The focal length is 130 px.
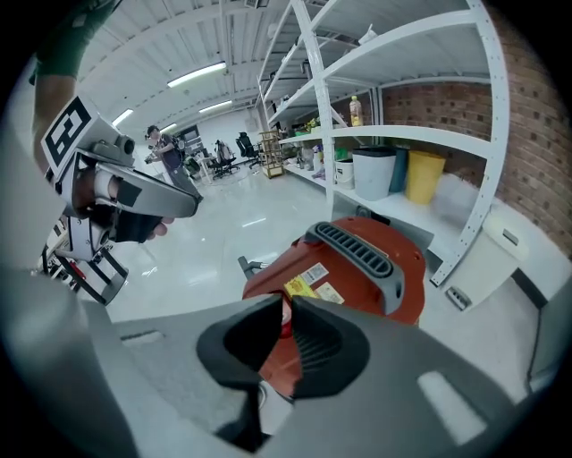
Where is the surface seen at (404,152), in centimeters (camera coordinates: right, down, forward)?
(68.3, -44.9, 57.5)

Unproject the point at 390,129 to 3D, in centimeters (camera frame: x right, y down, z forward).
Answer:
(44.8, -43.6, 42.1)

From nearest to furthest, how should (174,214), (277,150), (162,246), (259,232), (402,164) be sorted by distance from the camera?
(174,214) → (402,164) → (259,232) → (162,246) → (277,150)

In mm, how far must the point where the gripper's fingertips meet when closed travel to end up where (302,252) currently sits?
93

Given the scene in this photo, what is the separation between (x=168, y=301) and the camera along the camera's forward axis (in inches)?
24.75

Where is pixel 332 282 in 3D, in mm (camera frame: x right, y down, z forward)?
(52, 60, 143)

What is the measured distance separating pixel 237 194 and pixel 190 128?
6.396m

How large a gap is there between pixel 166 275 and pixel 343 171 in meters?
1.528

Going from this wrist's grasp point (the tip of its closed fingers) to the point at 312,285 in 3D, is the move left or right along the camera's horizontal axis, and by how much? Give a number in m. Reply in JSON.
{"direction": "right", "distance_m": 0.036}

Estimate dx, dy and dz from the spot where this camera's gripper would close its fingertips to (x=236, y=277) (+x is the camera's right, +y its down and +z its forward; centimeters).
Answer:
(-28.5, 22.5, 62.3)

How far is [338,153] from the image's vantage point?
4.346 feet

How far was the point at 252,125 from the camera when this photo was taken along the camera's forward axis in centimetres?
532.8

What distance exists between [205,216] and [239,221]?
692mm

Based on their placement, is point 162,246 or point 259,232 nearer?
point 259,232

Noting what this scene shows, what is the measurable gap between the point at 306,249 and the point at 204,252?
106.0 cm

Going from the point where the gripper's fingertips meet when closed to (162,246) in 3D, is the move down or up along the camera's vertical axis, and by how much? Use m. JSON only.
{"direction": "down", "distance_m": 0.140}

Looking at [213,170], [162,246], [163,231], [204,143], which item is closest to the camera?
[163,231]

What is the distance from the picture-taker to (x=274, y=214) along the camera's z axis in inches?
48.63

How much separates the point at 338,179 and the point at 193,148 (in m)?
7.565

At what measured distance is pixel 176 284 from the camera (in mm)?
746

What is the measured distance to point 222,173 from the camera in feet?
14.475

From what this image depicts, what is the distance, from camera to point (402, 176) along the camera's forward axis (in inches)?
26.88

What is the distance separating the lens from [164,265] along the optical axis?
931 millimetres

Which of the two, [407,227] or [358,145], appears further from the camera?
[358,145]

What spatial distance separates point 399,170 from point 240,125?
6.965 metres

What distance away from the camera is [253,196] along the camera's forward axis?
1.774 meters

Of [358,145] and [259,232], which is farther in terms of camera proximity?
[358,145]
